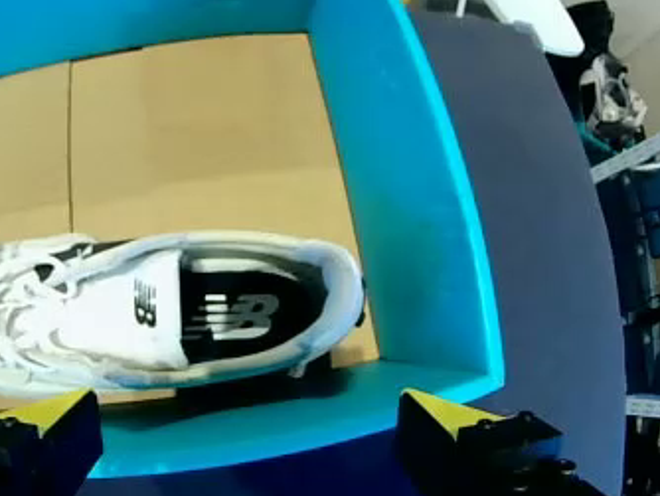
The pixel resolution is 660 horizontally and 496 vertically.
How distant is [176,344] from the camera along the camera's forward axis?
16.6cm

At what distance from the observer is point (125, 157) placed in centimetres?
27.9

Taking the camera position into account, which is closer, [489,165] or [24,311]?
[24,311]

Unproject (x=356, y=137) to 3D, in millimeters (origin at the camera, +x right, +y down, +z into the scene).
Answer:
(20, -78, 288)

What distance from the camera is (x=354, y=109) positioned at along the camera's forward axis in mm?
281

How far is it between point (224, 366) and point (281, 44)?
0.908ft

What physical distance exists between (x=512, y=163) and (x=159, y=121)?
328 mm

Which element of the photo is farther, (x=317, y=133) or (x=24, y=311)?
(x=317, y=133)

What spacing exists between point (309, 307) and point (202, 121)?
167mm

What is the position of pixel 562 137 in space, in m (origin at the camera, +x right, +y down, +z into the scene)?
(0.274, -0.123, 0.416)

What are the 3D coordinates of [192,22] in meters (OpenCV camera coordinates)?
(-0.104, -0.184, 0.289)

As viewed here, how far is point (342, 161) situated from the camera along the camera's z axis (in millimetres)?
318

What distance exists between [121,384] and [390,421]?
0.119 metres

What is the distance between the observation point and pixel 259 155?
307 mm

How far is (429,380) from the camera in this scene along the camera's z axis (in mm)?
198

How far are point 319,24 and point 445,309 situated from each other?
24.2 centimetres

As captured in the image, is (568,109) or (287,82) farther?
(568,109)

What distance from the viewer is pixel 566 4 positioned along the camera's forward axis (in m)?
1.615

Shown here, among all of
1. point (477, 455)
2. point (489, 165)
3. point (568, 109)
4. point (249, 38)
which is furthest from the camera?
point (568, 109)

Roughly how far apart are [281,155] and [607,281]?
0.380m

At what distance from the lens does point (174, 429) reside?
170mm

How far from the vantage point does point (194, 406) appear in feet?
0.740

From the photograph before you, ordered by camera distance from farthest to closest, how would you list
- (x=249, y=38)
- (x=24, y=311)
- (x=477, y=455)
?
(x=249, y=38) > (x=24, y=311) > (x=477, y=455)
